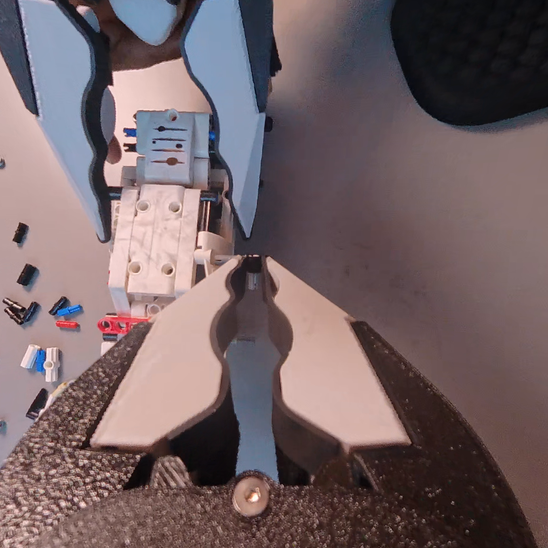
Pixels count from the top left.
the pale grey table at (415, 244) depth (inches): 9.6
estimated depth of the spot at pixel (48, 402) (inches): 8.7
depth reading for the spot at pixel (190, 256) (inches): 6.1
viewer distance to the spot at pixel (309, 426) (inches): 2.6
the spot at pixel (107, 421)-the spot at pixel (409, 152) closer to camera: spot at pixel (107, 421)
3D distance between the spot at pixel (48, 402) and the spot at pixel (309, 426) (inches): 9.5
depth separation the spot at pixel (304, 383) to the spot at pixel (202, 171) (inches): 3.8
